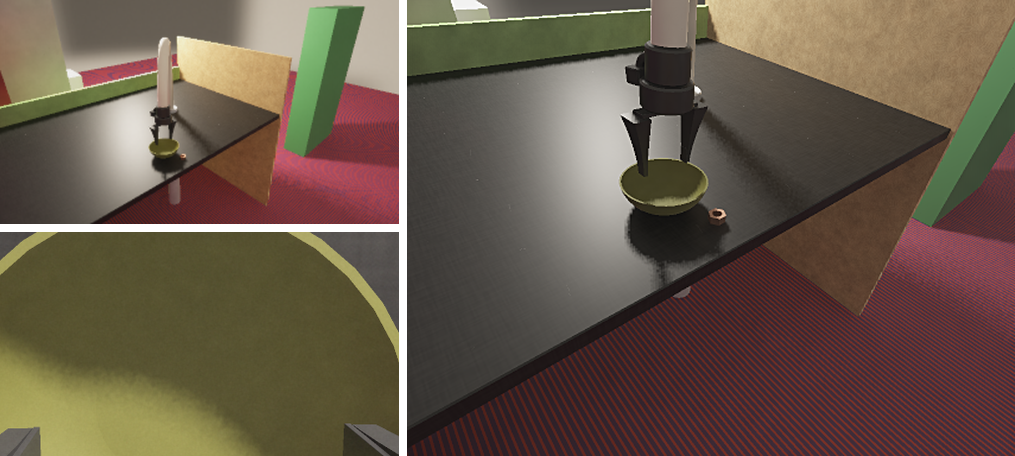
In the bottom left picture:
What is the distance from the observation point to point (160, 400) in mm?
185

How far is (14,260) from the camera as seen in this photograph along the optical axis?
5.31 inches

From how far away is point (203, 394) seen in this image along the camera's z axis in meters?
0.19

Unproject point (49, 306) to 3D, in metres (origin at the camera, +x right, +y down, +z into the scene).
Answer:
(-0.051, -0.013, 0.163)

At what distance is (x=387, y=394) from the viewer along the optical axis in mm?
156

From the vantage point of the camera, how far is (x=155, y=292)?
0.575 ft

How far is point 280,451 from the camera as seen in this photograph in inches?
7.37

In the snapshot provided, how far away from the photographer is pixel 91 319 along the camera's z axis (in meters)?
0.17

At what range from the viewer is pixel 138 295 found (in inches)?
6.89

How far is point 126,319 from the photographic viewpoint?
0.18 m
